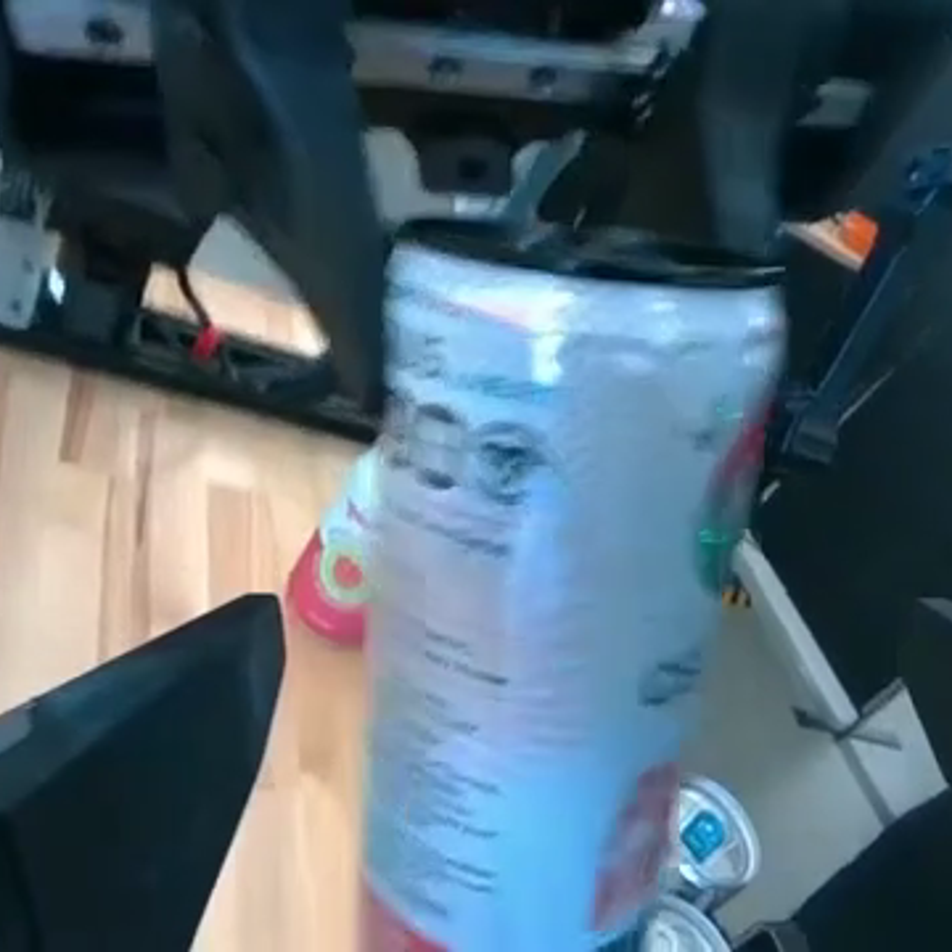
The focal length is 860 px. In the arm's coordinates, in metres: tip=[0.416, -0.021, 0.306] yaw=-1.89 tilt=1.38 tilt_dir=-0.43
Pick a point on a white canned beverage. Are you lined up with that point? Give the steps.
White canned beverage: pixel (583, 368)
Spot straight below the gripper: (447, 812)
Offset right in the picture ≈ -0.017 m (measured parallel to the ground, though from here the point appears right of the landing spot)
Offset up in the picture ≈ 0.016 m
Picture right, in the arm's axes = (cos(yaw), sin(yaw)) = (cos(-1.89), sin(-1.89)) = (-0.314, -0.949)
Picture up, in the arm's axes = (-sin(yaw), cos(yaw)) = (0.949, -0.314)
Move = offset right · picture right + offset up · picture up = -0.017 · (-0.314, -0.949) + 0.016 · (0.949, -0.314) = (0.021, 0.011) m
Goal = tip + move = (0.416, -0.021) + (0.021, 0.011) = (0.437, -0.010) m
Distance to move = √(0.021² + 0.011²) = 0.024 m
Lined up (within 0.02 m)? 0.024 ≥ 0.02, so no
